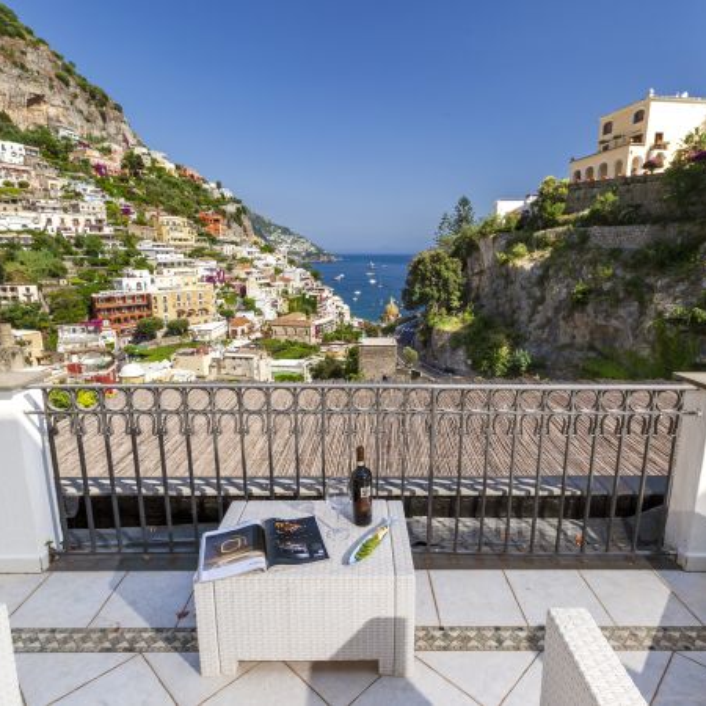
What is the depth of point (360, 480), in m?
2.080
